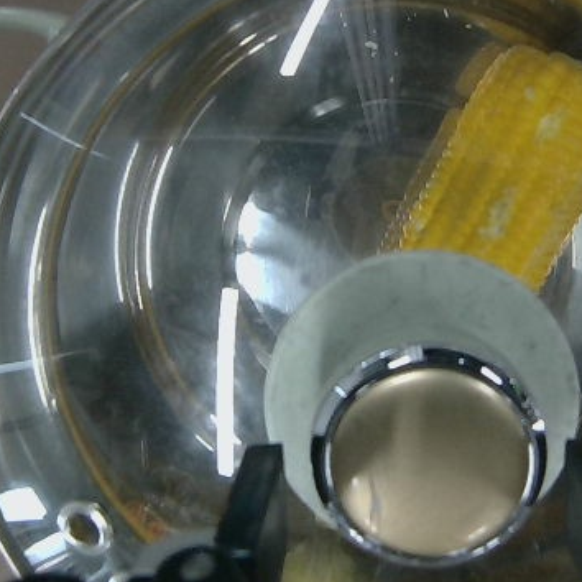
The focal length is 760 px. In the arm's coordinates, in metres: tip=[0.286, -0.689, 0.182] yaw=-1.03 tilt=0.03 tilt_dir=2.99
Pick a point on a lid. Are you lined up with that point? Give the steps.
Lid: pixel (207, 150)
Spot straight below the gripper: (424, 484)
Gap right in the picture ~ -0.067 m
Gap up in the picture ~ 0.067 m
Picture right, in the arm's axes = (cos(yaw), sin(yaw)) = (cos(-1.03), sin(-1.03)) = (0.515, -0.857)
Picture up, in the arm's axes = (-sin(yaw), cos(yaw)) = (0.857, 0.515)
Move = gap right * picture right + gap up * picture up = -0.067 * (0.515, -0.857) + 0.067 * (0.857, 0.515) = (0.023, 0.092) m
Goal = tip + move = (0.286, -0.689) + (0.023, 0.092) = (0.309, -0.597) m
Length of the move = sqrt(0.023**2 + 0.092**2) = 0.095 m
Lined up (within 0.02 m)? 0.095 >= 0.02, so no
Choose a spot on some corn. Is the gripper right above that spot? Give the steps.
Corn: pixel (518, 161)
Spot straight below the gripper: (424, 484)
Gap right in the picture ~ 0.034 m
Gap up in the picture ~ 0.062 m
Picture right, in the arm's axes = (cos(yaw), sin(yaw)) = (cos(-1.03), sin(-1.03)) = (0.515, -0.857)
Picture up, in the arm's axes = (-sin(yaw), cos(yaw)) = (0.857, 0.515)
Move = gap right * picture right + gap up * picture up = 0.034 * (0.515, -0.857) + 0.062 * (0.857, 0.515) = (0.071, 0.003) m
Goal = tip + move = (0.286, -0.689) + (0.071, 0.003) = (0.357, -0.686) m
Length of the move = sqrt(0.071**2 + 0.003**2) = 0.071 m
Lined up (within 0.02 m)? 0.071 >= 0.02, so no
